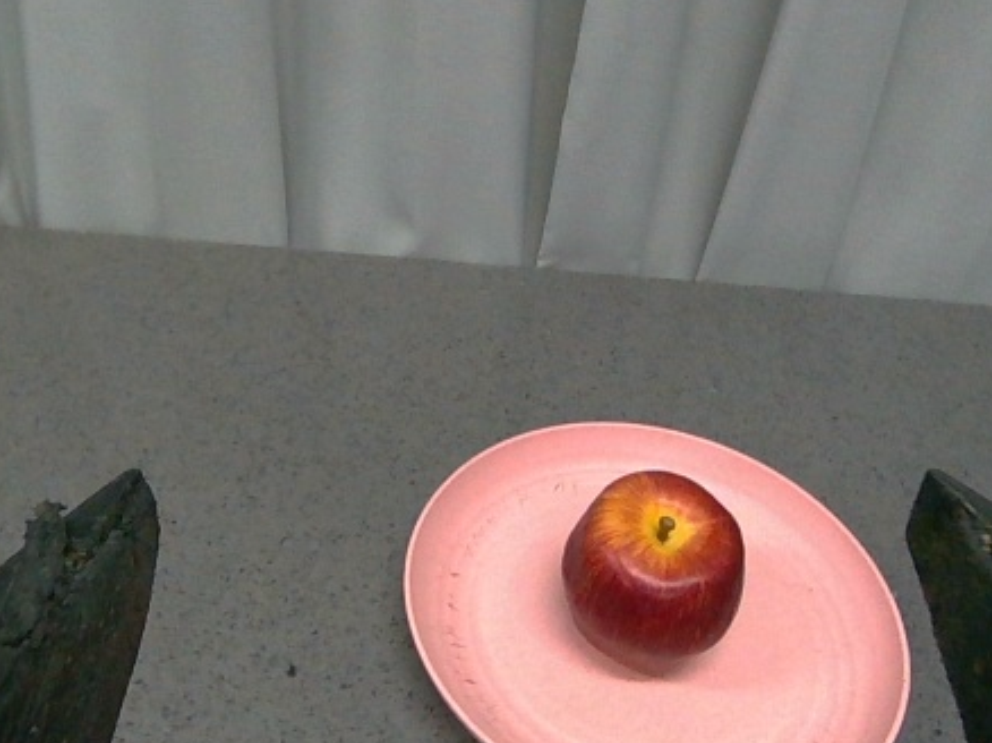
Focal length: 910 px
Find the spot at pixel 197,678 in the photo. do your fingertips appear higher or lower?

higher

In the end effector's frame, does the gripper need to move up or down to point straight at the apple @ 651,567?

down

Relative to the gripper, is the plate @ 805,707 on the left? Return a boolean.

false

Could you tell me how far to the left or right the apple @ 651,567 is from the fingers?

7.7 centimeters to the right

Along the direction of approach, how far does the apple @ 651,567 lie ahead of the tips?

19.5 centimeters

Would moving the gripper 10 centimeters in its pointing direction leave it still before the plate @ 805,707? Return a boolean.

true

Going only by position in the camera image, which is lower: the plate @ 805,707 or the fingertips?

the plate @ 805,707

